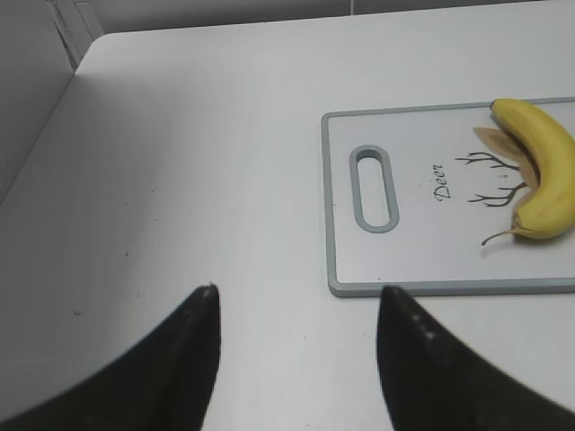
The board at [422, 260] is how far from the surface at [141, 181] in mm? Answer in JSON.
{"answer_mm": 285}

Compute the norm of the vector from the surface at [398, 348] to the surface at [396, 96]. Measure in mm. Answer in JSON.
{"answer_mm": 458}

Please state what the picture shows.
The picture shows a yellow banana lying on a white cutting board with a grey border, with two dark gripper fingers in the foreground.

Is the surface at [396, 96] nearer to the camera than the surface at [265, 203], or the other way round? Answer in JSON.
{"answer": "surface at [265, 203]"}

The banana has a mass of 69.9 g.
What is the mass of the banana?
The mass of the banana is 69.9 g.

Let me know the depth of the board at [422, 260]. Measure in mm. Answer in JSON.
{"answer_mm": 368}

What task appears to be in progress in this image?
Possibly picking up or placing a banana

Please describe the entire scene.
A white cutting board with a grey rim and a handle slot rests on a pale surface, and a yellow banana lies at its right side. The board bears a printed deer design with the word "Deer". Two dark, blurred gripper fingers extend into view from the bottom edge, and a grey area is visible along the left.

